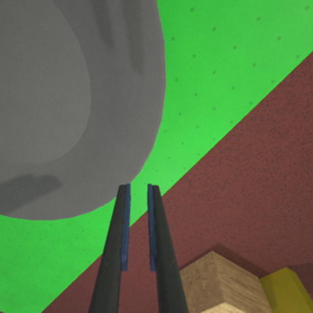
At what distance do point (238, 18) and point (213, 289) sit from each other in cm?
130.0

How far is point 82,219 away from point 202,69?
7.56 inches

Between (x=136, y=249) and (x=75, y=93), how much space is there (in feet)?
4.386

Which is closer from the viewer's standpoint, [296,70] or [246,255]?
[296,70]

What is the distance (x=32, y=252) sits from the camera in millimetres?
246

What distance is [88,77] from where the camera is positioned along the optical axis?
131mm

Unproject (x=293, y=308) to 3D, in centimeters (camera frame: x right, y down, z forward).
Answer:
(75.6, 85.3, 116.0)

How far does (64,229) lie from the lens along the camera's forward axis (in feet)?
0.721

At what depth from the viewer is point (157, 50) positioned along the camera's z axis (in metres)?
0.106

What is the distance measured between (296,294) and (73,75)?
5.240ft

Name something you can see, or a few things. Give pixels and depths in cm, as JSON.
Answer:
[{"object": "plate", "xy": [41, 102], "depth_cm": 14.0}]

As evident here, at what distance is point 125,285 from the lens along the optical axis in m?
1.515

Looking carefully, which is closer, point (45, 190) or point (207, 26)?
point (207, 26)

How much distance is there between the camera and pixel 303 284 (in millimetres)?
1393

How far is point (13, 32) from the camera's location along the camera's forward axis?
117mm

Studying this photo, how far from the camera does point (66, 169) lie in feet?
0.545

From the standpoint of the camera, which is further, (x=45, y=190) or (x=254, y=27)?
(x=45, y=190)

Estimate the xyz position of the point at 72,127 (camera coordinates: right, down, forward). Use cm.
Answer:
(-7.0, -2.4, 15.0)
